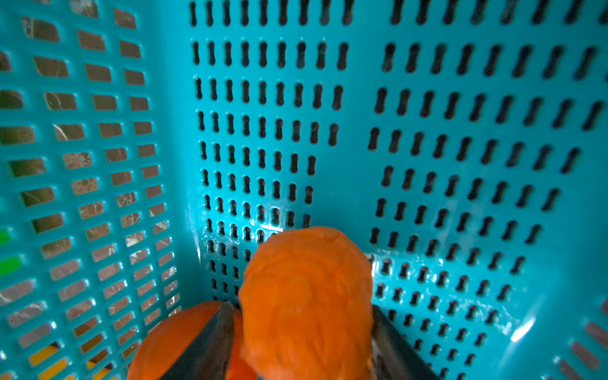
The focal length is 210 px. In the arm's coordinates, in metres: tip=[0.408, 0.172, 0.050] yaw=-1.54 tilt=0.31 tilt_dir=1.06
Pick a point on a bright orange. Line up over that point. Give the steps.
Bright orange: pixel (305, 296)
Spot straight below the gripper: (312, 268)
Offset right in the picture ≈ 0.006 m, ignoring height (the point only appears left of the landing spot because of the viewpoint)
Offset up in the picture ≈ 0.023 m, ignoring height (the point only appears below the landing spot because of the viewpoint)
Picture right, in the arm's axes = (cos(yaw), sin(yaw)) = (cos(-1.54), sin(-1.54)) = (0.031, -1.000)
Picture up, in the arm's axes = (-sin(yaw), cos(yaw)) = (1.000, 0.031)
Move = offset right · picture right + offset up · picture up = 0.006 · (0.031, -1.000) + 0.023 · (1.000, 0.031) = (0.023, -0.005) m
Goal = tip + move = (0.408, 0.172) + (0.023, -0.005) = (0.431, 0.167) m
Distance to move = √(0.023² + (-0.005)²) = 0.024 m
Lined up to begin with (within 0.02 m)? 0.024 ≥ 0.02, so no
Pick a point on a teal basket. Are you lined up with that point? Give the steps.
Teal basket: pixel (201, 125)
Spot straight below the gripper: (312, 268)
Offset right in the picture ≈ -0.063 m
Offset up in the picture ≈ 0.073 m
Picture right, in the arm's axes = (cos(yaw), sin(yaw)) = (cos(-1.54), sin(-1.54)) = (0.031, -1.000)
Picture up, in the arm's axes = (-sin(yaw), cos(yaw)) = (1.000, 0.031)
Move = offset right · picture right + offset up · picture up = -0.063 · (0.031, -1.000) + 0.073 · (1.000, 0.031) = (0.071, 0.065) m
Goal = tip + move = (0.408, 0.172) + (0.071, 0.065) = (0.479, 0.237) m
Distance to move = √(0.071² + 0.065²) = 0.096 m
Lined up (within 0.02 m)? 0.096 ≥ 0.02, so no
